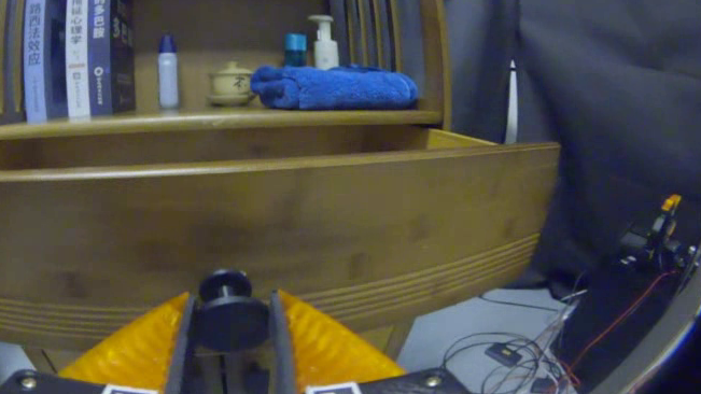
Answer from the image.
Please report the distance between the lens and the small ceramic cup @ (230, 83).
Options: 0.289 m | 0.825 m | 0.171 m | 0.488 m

0.488 m

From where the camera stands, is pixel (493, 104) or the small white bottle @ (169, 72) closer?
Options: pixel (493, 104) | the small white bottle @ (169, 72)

the small white bottle @ (169, 72)

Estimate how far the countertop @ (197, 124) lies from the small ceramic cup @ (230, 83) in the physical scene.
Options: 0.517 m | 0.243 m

0.243 m

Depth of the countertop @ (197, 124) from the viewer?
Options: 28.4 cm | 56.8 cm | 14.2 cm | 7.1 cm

28.4 cm

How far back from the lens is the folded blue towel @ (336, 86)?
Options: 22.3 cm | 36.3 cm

36.3 cm

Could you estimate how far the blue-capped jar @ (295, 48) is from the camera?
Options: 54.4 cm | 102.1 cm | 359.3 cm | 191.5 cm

54.4 cm

